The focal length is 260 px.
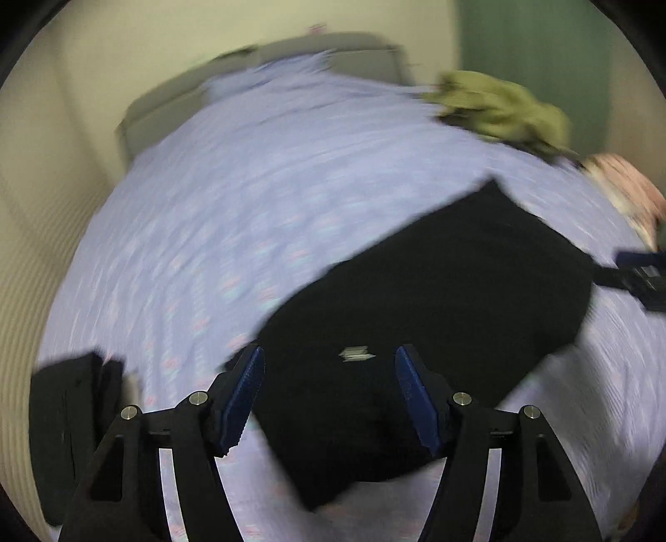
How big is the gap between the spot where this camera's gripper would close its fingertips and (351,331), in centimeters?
12.0

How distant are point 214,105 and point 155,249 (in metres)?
0.93

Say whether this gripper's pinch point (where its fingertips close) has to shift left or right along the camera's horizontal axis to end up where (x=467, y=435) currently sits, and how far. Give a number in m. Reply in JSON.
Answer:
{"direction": "right", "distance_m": 0.039}

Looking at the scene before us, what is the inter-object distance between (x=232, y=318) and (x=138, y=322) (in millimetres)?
171

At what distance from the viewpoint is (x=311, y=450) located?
0.616 ft

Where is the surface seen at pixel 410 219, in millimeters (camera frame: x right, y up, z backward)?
(117, 91, -354)

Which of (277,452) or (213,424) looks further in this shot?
(277,452)

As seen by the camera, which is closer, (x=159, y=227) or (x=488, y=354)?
(x=488, y=354)

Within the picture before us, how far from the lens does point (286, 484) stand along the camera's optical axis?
177 millimetres

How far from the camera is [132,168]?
0.95 m

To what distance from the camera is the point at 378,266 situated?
30.1 centimetres

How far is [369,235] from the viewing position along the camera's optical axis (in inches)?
13.51

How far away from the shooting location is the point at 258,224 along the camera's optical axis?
1.269 ft

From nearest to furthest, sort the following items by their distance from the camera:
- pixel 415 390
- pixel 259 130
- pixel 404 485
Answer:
pixel 415 390 → pixel 404 485 → pixel 259 130

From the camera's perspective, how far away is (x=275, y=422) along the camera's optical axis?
0.683ft

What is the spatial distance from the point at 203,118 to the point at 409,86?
1049 millimetres

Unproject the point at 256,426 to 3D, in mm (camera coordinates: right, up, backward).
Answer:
(-71, -138, -213)

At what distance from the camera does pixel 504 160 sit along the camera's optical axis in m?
0.47

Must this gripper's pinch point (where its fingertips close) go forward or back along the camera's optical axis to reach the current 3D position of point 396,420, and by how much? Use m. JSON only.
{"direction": "forward", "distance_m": 0.056}

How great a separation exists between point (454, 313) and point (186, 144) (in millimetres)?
1129

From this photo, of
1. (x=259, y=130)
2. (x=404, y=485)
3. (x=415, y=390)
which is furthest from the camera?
(x=259, y=130)

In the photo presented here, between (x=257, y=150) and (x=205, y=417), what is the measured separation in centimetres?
69.1

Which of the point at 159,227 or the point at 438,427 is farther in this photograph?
the point at 159,227

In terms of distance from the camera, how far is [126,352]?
27.6cm

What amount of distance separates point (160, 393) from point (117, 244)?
43.2 cm

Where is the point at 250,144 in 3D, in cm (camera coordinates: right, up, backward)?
(-23.4, 40.6, -65.0)

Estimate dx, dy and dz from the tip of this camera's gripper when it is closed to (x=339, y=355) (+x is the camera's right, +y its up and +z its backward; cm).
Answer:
(0.9, -3.3, -10.2)
